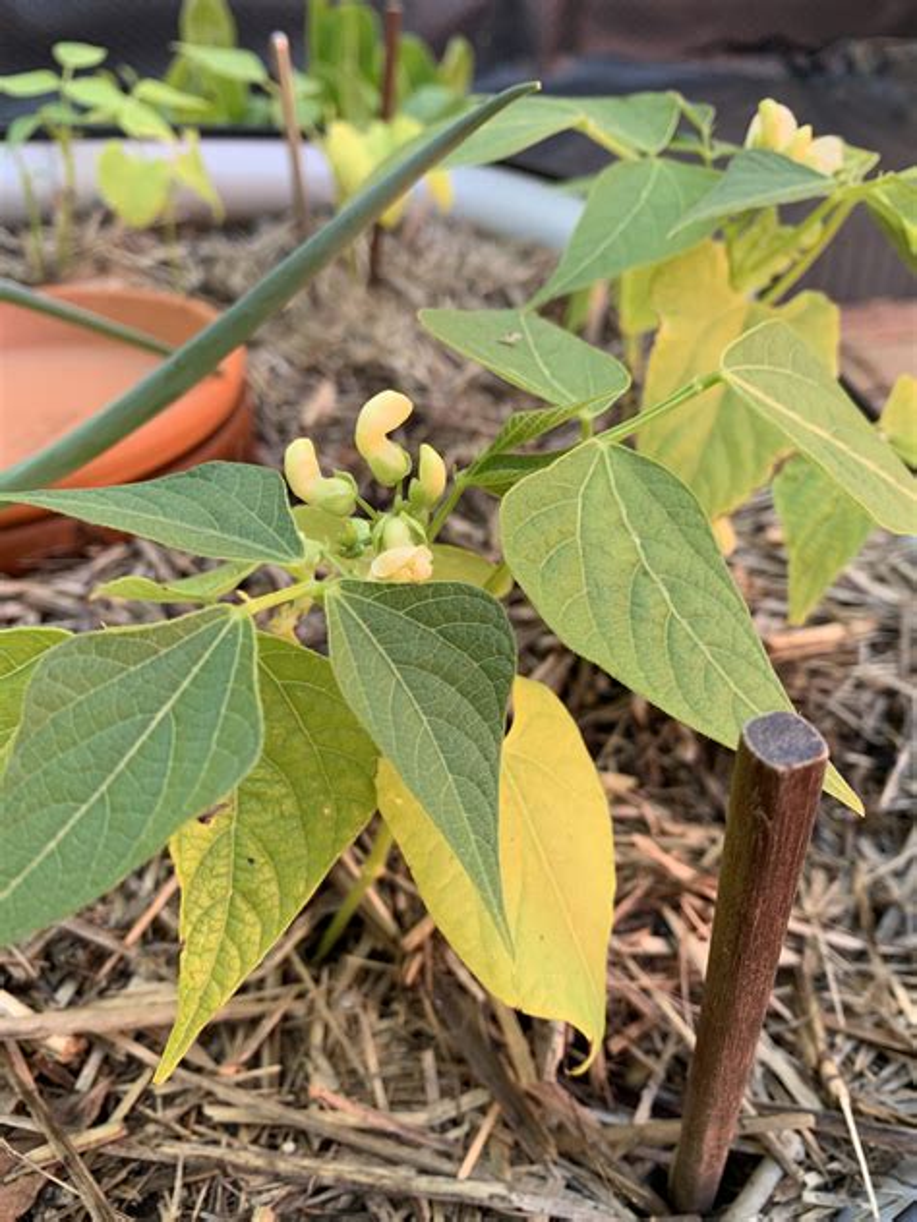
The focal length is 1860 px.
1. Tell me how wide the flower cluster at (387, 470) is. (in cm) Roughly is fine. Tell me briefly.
Close to 3 centimeters.
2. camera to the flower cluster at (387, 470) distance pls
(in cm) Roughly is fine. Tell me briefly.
Maybe 37 centimeters.
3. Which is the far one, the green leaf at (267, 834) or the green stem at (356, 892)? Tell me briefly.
The green stem is the more distant one.
